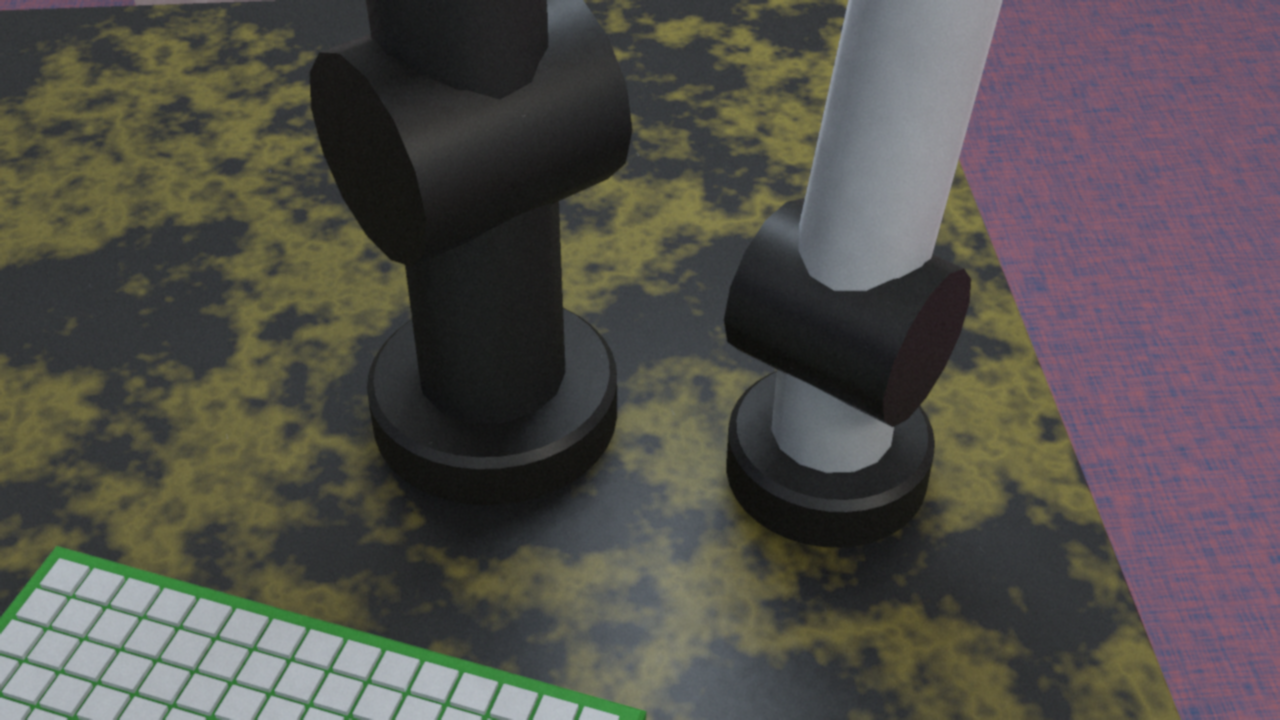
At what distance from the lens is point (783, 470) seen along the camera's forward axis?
746mm

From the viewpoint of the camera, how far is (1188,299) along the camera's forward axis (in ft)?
6.015

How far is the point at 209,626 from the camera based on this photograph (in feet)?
2.290

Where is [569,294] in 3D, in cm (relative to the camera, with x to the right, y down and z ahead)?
(-4.1, -3.9, 89.5)

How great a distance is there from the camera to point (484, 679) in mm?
678

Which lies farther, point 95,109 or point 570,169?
point 95,109

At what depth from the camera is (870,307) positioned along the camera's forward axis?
2.190 ft

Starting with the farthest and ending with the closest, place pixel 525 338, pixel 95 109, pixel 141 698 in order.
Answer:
pixel 95 109, pixel 525 338, pixel 141 698

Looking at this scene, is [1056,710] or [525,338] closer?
[1056,710]

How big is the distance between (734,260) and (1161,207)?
4.012 ft

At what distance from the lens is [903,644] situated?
71.3 centimetres

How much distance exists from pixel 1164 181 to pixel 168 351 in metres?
1.514

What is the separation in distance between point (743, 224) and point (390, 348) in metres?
0.251

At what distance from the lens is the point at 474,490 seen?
762mm

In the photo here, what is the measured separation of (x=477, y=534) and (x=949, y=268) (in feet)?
0.876

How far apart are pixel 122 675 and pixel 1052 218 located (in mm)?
1513

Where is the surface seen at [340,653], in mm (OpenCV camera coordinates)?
(-136, 133, 691)

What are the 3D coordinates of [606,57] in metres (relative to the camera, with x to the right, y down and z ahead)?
(-0.015, -0.133, 0.666)

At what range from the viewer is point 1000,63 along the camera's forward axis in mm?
2212

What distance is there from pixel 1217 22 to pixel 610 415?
183.2 cm

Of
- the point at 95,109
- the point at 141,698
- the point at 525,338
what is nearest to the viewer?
the point at 141,698

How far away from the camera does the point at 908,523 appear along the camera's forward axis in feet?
2.518
